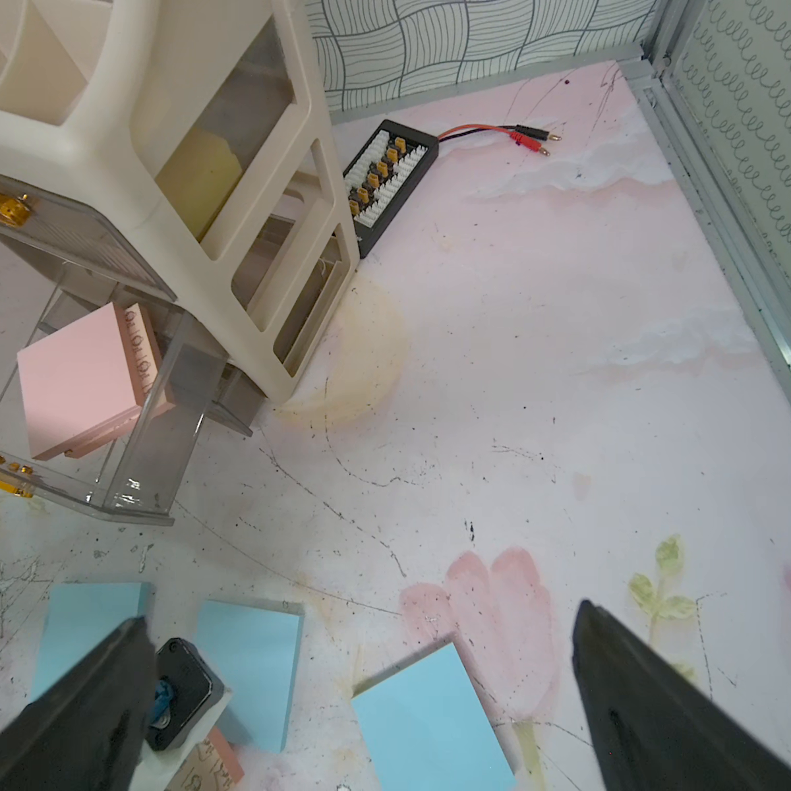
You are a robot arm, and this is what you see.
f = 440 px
Query: Nudging the shut drawer at [41, 225] so it sits further from the image's vertical centre line means moving it which way, left or right?
Result: Left
Query: To get the open drawer at [156, 423] centred in the shot as soon as possible, should the camera turn right or left?
Result: Left
Query: Suppose a robot must pull the open drawer at [156, 423], not push it, so it lines up with the image centre. Which side of the open drawer at [156, 423] should the gripper hold, right or left?
Result: Right
